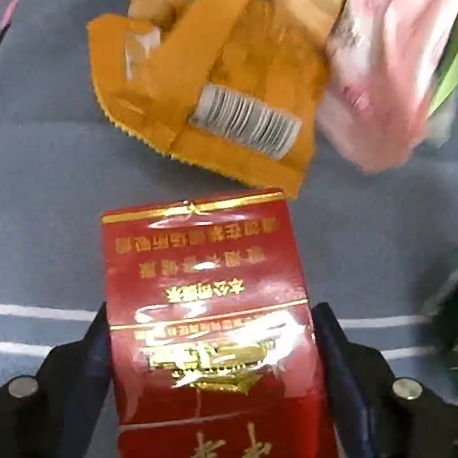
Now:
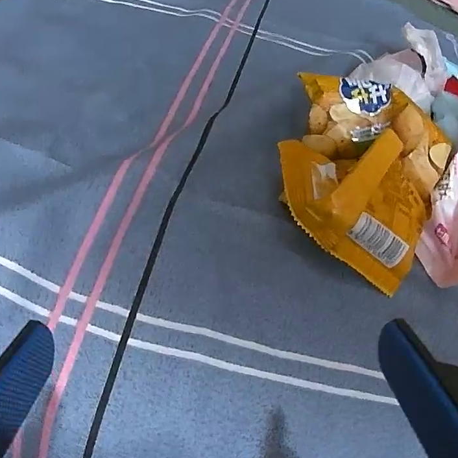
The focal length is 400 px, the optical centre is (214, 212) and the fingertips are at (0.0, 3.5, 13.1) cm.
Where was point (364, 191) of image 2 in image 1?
[201, 52]
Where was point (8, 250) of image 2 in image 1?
out of view
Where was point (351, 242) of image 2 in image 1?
[202, 134]
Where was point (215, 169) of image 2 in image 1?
[16, 84]
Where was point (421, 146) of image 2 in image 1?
out of view
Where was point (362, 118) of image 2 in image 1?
out of view
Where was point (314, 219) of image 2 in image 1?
[134, 112]
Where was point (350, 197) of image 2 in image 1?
[173, 64]
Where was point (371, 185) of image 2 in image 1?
[212, 43]
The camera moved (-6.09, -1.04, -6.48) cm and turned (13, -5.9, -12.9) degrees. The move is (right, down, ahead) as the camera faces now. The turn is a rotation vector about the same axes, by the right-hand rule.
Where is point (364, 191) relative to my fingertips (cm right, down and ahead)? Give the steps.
Same point in image 1: (201, 52)
Lens distortion: too large to triangulate
Depth by eye ≈ 19.7 cm
Right of the camera ≈ 7.8 cm
Down from the camera ≈ -1.1 cm
From the fingertips = (right, down, depth) - fingertips = (7.8, -1.1, 19.7) - (0.0, 3.5, 13.1) = (7.8, -4.6, 6.6) cm
Would closing now pinch that exact spot? no
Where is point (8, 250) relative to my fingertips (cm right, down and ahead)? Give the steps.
Same point in image 1: out of view, so can't triangulate
Depth by eye ≈ 18.0 cm
Right of the camera ≈ -10.3 cm
Down from the camera ≈ 1.9 cm
From the fingertips = (right, down, depth) - fingertips = (-10.3, 1.9, 18.0) - (0.0, 3.5, 13.1) = (-10.3, -1.6, 4.9) cm
Would closing now pinch that exact spot? no
